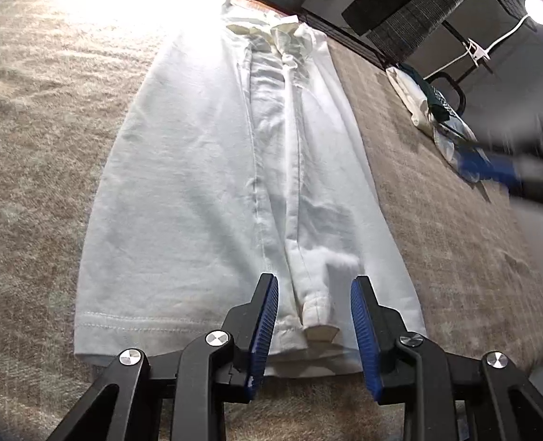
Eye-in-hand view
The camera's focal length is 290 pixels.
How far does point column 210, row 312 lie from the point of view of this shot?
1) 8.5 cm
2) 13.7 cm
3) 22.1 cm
2
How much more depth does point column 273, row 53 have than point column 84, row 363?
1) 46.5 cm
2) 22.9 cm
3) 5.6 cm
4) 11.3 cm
2
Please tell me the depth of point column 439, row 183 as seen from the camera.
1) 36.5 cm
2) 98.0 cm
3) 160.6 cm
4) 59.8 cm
1
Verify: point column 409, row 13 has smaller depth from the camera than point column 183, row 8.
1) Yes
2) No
2
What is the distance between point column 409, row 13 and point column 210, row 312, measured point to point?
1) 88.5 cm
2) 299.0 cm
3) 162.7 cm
1
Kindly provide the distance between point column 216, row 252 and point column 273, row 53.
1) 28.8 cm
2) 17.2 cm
1
